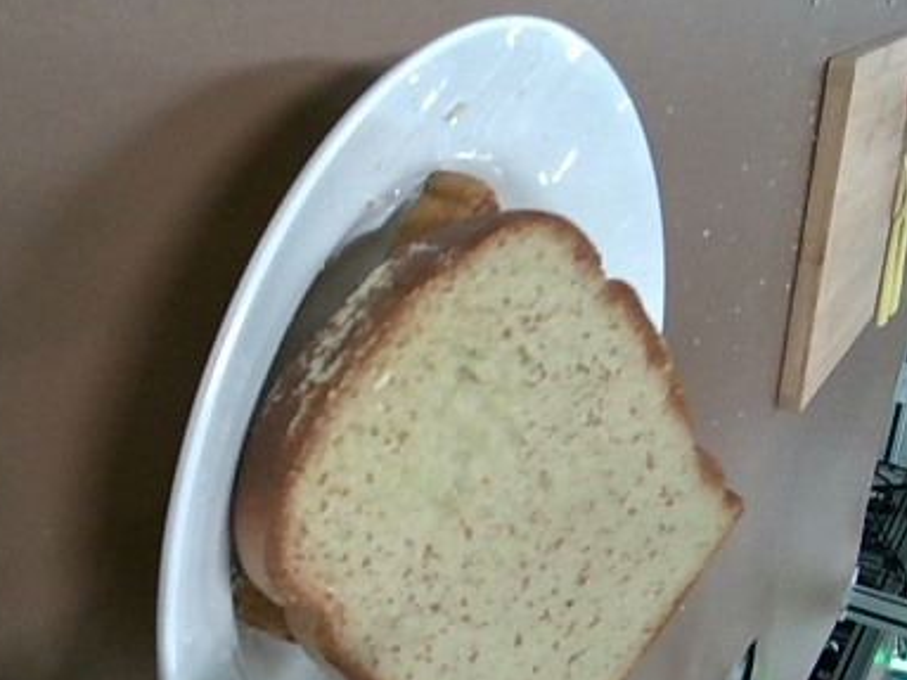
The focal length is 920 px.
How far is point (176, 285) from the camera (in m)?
0.187
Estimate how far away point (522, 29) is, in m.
0.199
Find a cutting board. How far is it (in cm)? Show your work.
Location: (867, 131)
Opposite edges: (816, 391), (887, 38)
Span in pixels = sqrt((887 - 816)^2 + (391 - 38)^2) = 360 px
Real span ≈ 24.8 cm
Depth = focal length * real span / span in pixels = 920 * 24.8 / 360 = 63.4 cm
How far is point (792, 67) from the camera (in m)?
0.504
